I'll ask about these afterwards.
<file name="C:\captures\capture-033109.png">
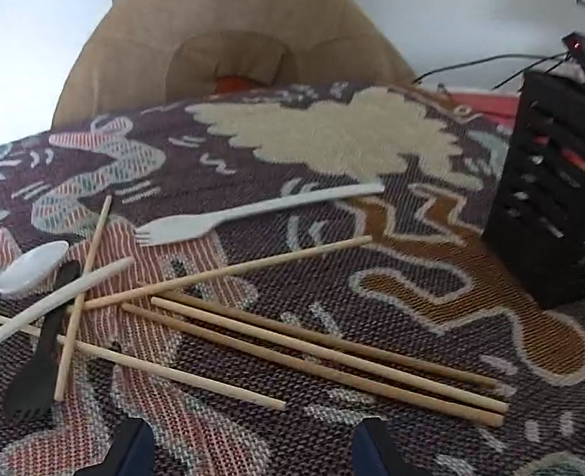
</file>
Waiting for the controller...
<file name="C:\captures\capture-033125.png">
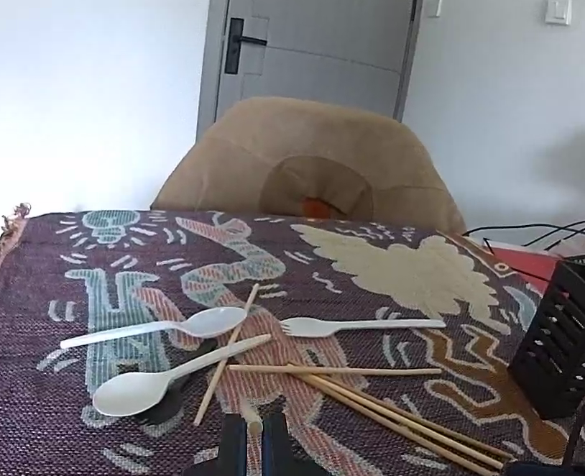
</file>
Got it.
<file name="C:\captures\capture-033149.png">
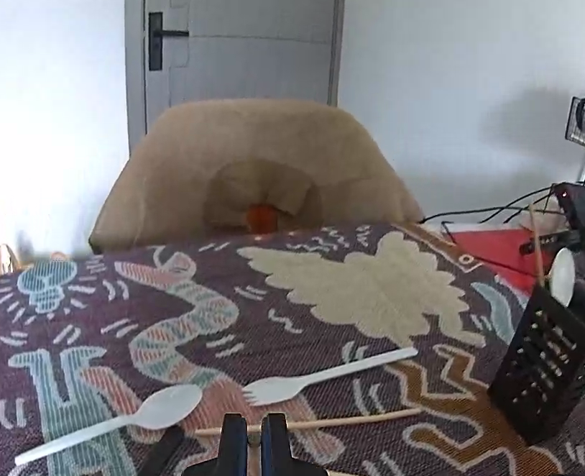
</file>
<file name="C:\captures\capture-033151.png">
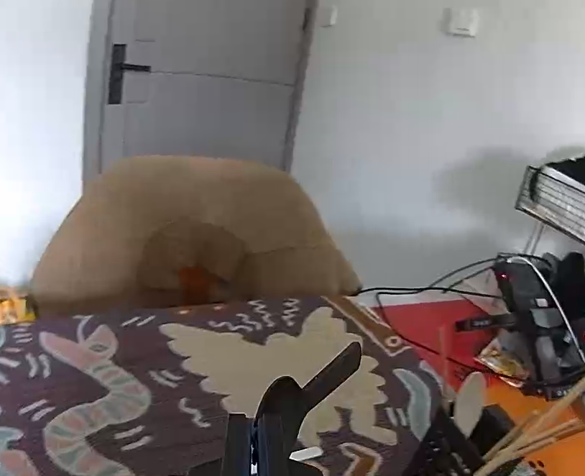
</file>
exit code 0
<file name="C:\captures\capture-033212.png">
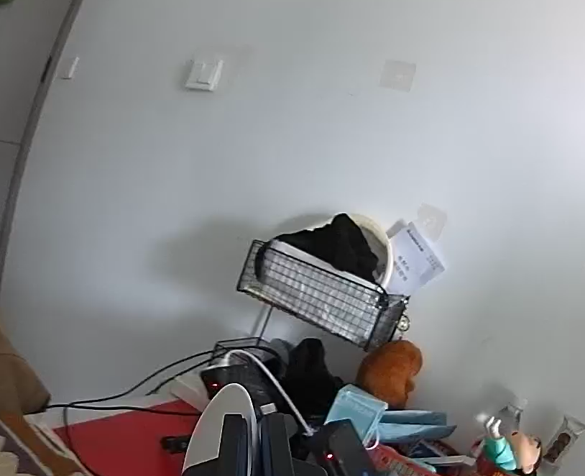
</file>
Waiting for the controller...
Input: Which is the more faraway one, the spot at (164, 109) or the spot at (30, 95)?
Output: The spot at (30, 95).
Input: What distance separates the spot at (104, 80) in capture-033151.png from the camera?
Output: About 58.0 in.
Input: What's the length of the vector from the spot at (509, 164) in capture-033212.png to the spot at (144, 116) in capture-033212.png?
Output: About 36.3 in.
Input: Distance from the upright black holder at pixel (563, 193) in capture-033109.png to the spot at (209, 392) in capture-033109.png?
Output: About 8.3 in.
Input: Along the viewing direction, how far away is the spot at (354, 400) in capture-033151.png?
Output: About 19.2 in.
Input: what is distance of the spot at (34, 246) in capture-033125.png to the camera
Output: About 17.8 in.
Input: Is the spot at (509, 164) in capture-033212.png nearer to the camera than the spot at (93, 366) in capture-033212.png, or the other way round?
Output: The spot at (509, 164) in capture-033212.png.
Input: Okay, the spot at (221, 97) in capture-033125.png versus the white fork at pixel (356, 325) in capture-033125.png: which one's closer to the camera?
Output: The white fork at pixel (356, 325) in capture-033125.png.
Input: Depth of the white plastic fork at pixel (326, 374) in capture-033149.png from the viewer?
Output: About 14.6 in.
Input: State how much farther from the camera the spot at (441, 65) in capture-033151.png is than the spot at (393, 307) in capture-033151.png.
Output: About 16.9 in.
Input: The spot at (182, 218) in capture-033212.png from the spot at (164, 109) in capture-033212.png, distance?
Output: About 12.5 in.
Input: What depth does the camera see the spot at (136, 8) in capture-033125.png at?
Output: About 58.3 in.
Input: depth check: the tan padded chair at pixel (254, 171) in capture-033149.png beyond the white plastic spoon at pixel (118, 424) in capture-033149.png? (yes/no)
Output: Yes.
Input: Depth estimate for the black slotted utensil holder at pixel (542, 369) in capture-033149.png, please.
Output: About 12.2 in.
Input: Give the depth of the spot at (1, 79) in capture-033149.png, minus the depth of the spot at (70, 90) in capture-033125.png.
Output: -9.0 in.
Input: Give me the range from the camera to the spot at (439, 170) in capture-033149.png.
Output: About 53.8 in.
